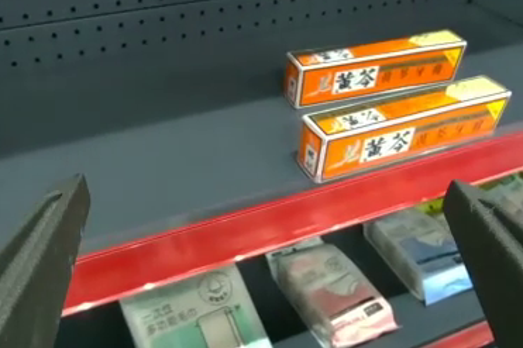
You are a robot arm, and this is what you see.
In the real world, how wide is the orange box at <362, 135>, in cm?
5.1 centimeters
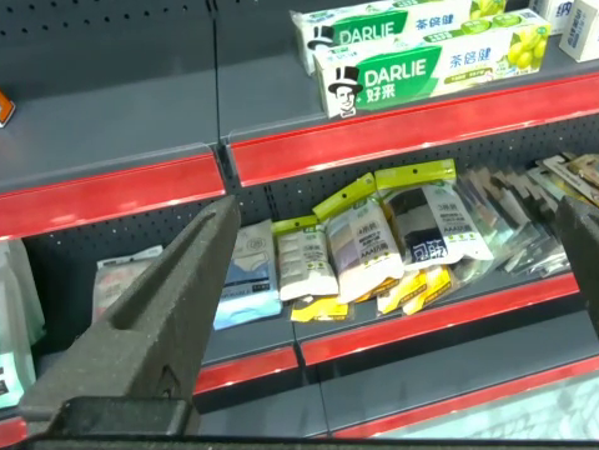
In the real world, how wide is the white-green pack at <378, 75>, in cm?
5.4 centimeters
